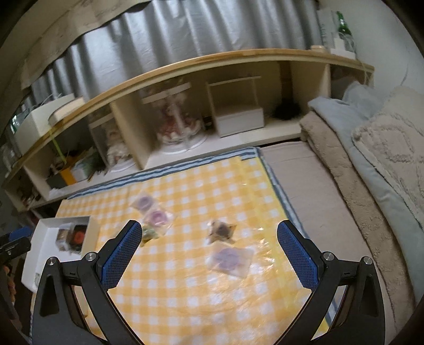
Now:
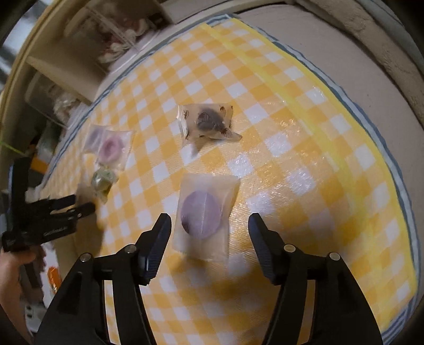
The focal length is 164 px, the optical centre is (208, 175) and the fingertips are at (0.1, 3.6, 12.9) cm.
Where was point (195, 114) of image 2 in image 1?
[218, 226]
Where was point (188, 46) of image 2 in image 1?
[224, 173]
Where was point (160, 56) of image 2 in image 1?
[206, 170]
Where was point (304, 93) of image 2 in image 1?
[274, 226]
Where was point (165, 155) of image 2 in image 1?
[193, 237]
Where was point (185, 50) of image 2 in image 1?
[222, 175]
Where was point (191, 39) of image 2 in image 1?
[228, 168]
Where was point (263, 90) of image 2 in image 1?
[254, 220]
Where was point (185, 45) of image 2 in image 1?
[222, 171]
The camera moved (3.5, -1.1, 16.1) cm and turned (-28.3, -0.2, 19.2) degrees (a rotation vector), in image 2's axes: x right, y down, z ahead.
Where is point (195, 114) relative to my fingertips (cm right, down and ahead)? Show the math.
Match in image 1: (218, 226)
Lens distortion: too large to triangulate
Depth by eye ≈ 14.4 cm
Right of the camera = (x - centre x) · depth / focal length = (195 - 208) · 14.4 / 164 = -1.1 cm
Down from the camera = (y - centre y) · depth / focal length = (114 - 175) · 14.4 / 164 = -5.4 cm
Offset = (right, down, depth) - fingertips = (-1.1, -5.4, 14.4) - (0.1, 3.6, 12.9) = (-1.2, -9.0, 1.5) cm
Between the fingers? no
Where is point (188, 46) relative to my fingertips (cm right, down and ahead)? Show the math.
Match in image 1: (224, 173)
Lens distortion: too large to triangulate
Depth by eye ≈ 19.5 cm
Right of the camera ≈ -3.0 cm
Down from the camera ≈ -19.9 cm
Offset = (right, down, depth) - fingertips = (-3.0, -19.9, 19.5) - (0.1, 3.6, 12.9) = (-3.1, -23.5, 6.6) cm
Between the fingers? no
